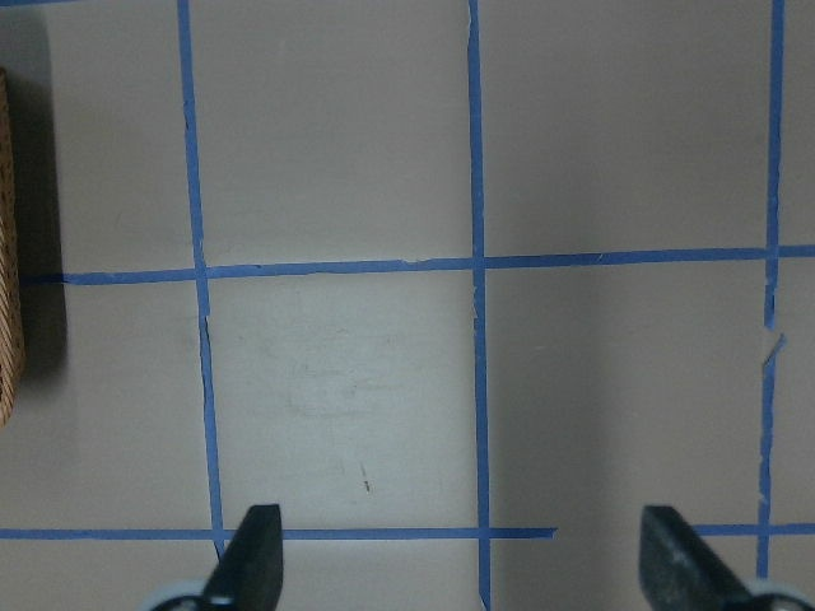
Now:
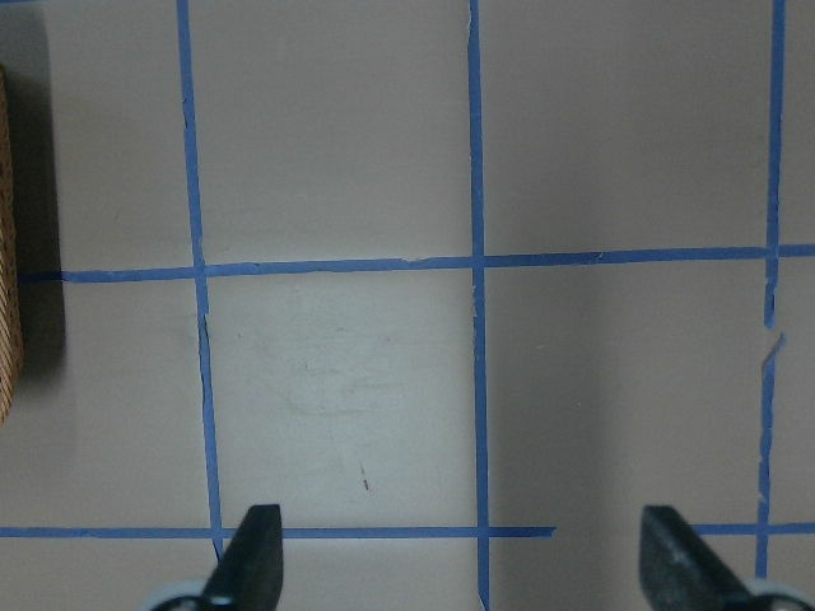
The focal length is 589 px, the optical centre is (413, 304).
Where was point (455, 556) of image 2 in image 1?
[456, 558]
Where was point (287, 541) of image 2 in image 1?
[287, 542]
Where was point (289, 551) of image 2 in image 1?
[290, 552]
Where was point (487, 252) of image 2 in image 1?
[487, 253]
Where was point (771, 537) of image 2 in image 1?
[771, 538]
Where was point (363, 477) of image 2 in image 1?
[364, 479]
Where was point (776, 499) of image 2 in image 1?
[776, 499]
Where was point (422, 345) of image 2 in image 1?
[422, 346]
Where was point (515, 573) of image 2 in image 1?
[516, 574]
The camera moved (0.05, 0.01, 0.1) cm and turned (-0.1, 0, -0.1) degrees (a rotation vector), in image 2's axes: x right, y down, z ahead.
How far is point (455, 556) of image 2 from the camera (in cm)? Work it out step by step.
Match in image 1: (456, 558)
Lens distortion: small
With the camera's turn undone = (456, 558) rotated by (0.1, 0, 0.1) degrees = (456, 557)
Parallax in x = 456 − 455 = 1 px, too small to triangulate
Estimated depth ≈ 52.3 cm
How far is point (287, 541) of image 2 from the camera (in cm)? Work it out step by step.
Match in image 1: (287, 542)
Lens distortion: small
With the camera's turn undone = (287, 542) rotated by (0.1, 0, 0.1) degrees = (287, 541)
Parallax in x = 287 − 287 = 0 px, too small to triangulate
Estimated depth ≈ 53.0 cm
